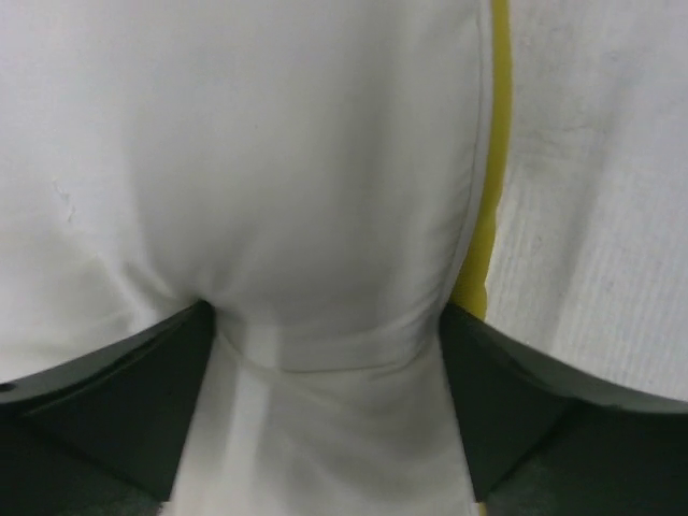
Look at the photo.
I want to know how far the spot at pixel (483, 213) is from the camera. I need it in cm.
15.4 cm.
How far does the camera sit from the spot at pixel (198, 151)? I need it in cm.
15.0 cm.
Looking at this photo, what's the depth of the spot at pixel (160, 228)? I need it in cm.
15.2 cm.
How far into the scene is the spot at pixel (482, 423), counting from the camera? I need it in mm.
100 mm.
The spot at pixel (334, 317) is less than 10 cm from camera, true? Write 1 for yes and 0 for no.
0
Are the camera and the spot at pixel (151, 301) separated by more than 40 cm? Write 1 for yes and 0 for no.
0
